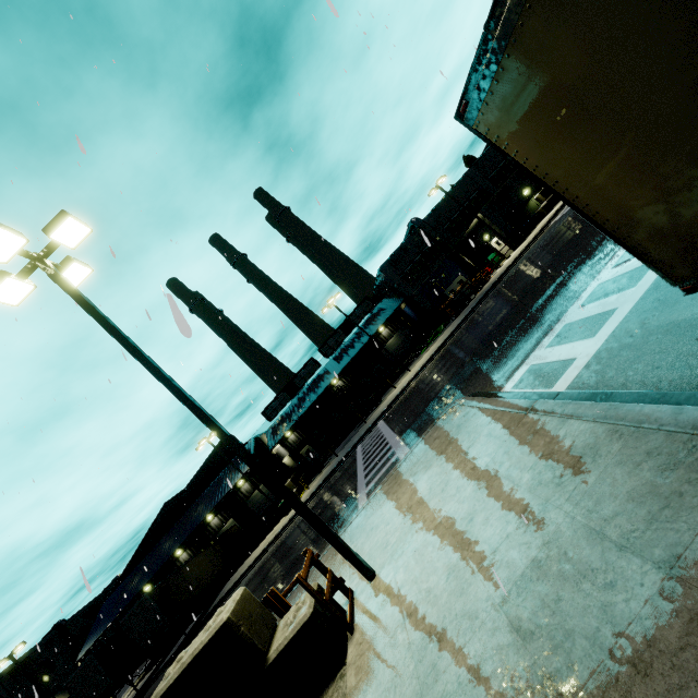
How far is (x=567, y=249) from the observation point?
15.5 metres

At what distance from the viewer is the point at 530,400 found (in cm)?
668

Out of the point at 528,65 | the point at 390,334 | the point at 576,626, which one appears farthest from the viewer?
the point at 390,334

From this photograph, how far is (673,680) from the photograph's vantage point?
2.17m

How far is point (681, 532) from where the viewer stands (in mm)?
2756

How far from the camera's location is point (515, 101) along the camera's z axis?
3010 millimetres

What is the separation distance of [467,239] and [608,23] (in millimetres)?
39332

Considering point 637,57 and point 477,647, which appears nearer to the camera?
point 637,57

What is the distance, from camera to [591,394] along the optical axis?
5562 millimetres

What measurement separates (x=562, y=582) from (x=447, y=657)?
156cm

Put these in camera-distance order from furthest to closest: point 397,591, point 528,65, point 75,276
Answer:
1. point 75,276
2. point 397,591
3. point 528,65

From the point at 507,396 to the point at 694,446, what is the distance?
17.4 ft

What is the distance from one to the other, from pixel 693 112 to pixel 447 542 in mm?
5643

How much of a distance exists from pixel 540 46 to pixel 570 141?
0.77 metres

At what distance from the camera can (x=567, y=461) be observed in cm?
452

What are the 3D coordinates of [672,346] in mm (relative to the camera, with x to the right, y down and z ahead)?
(4550, -38, 4910)

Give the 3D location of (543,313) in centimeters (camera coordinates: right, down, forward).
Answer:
(631, -115, 1131)

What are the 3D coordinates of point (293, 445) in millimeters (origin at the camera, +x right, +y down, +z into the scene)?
(-7264, 12731, 46031)

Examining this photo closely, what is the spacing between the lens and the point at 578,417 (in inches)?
196

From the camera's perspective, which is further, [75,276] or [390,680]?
[75,276]

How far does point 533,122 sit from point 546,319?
8.81 m

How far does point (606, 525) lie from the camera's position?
11.0ft

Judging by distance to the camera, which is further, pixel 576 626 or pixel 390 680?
pixel 390 680
